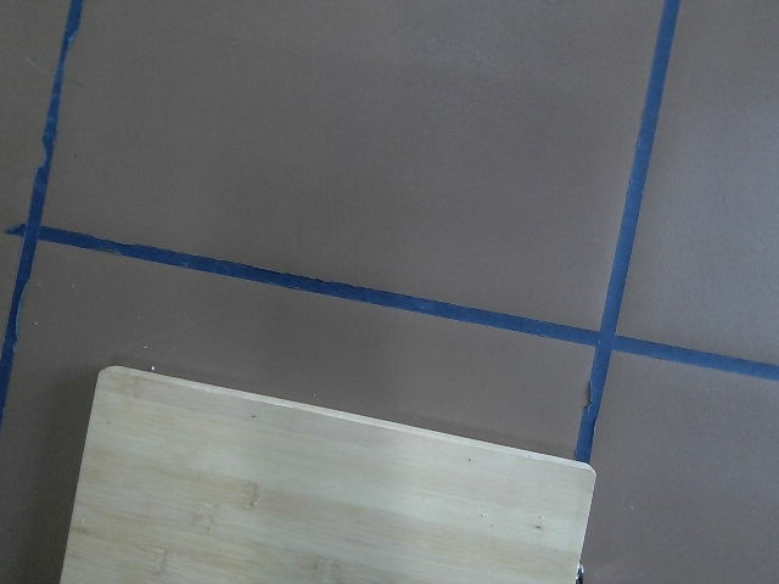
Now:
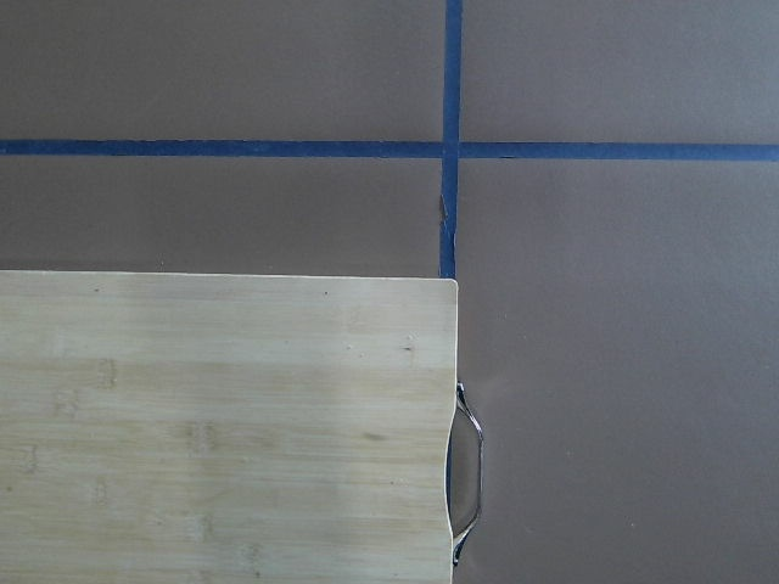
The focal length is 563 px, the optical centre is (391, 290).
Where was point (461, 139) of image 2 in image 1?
[618, 332]
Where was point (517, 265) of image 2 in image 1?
[652, 461]
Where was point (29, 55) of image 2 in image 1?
[227, 182]
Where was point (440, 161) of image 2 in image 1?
[593, 349]
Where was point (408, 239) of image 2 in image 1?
[551, 417]
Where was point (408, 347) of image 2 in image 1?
[538, 525]
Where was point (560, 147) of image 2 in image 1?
[711, 358]
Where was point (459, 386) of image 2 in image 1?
[580, 569]
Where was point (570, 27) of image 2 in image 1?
[738, 248]
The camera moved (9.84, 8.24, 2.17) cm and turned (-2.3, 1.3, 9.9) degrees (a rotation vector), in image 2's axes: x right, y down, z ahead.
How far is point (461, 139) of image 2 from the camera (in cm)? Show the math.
Match in image 1: (618, 332)
Lens distortion: small
Corrected for the turn = (618, 332) rotated by (2.3, -1.3, -9.9) degrees = (605, 271)
Parallax in x = 605 − 461 = 144 px
Pixels from centre = 605 − 391 = 214 px
Depth = (focal length × move right − pixels from centre × move ahead) ÷ parallax = (563 × 9.84 − 214 × 2.17) ÷ 144 = (5539.92 − 464.38) ÷ 144 = 5075.54 ÷ 144 = 35.2 cm
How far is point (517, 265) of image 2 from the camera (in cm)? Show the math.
Match in image 1: (652, 461)
Lens distortion: small
Corrected for the turn = (652, 461) rotated by (2.3, -1.3, -9.9) degrees = (657, 390)
Parallax in x = 657 − 517 = 140 px
Pixels from centre = 657 − 391 = 266 px
Depth = (focal length × move right − pixels from centre × move ahead) ÷ parallax = (563 × 9.84 − 266 × 2.17) ÷ 140 = (5539.92 − 577.22) ÷ 140 = 4962.7 ÷ 140 = 35.4 cm
